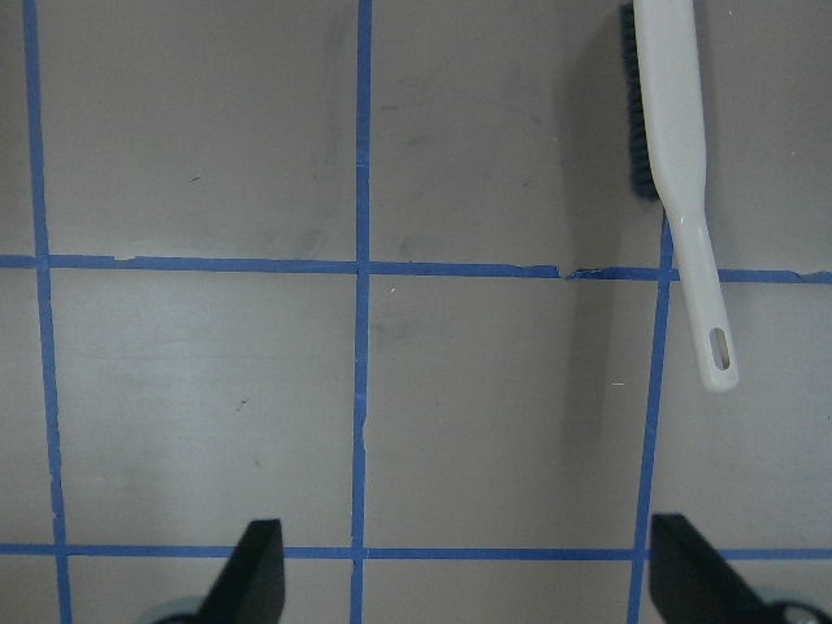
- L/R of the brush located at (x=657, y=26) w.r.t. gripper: Right
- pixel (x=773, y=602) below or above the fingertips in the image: Below
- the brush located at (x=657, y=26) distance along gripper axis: 267 mm
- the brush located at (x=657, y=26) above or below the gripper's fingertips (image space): Above
